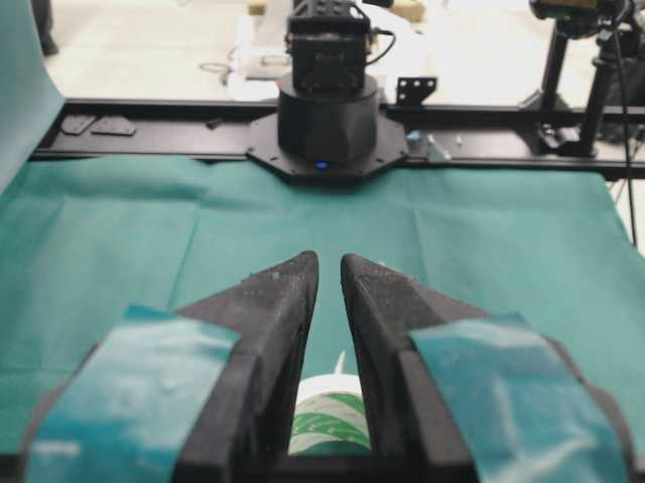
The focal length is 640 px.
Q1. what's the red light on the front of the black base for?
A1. the small light on the base is blue, not red, and the photo doesn't show what it's for.

Q2. Next, the distance between the surface at column 347, row 389 and the point at column 328, row 412.
A2. 2.2 cm

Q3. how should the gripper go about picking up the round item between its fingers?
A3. center the fingers on either side of it and close slowly with a gentle grip so it doesn't get squashed or tipped.

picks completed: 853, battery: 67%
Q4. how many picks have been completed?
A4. 853 picks

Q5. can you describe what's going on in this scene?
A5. two dark gripper fingers with teal wrapping reach over a work surface covered in a creased green cloth. a round white and green item sits between them near the bottom of the view. at the back there's a black machine base mounted on a dark metal frame, with some cables and clutter behind it.

Q6. Give me the range from the camera to the surface at column 282, row 79.
A6. 79.9 cm

Q7. For the point at column 328, row 412 and the surface at column 364, row 141, which is farther from the camera?
A7. the surface at column 364, row 141

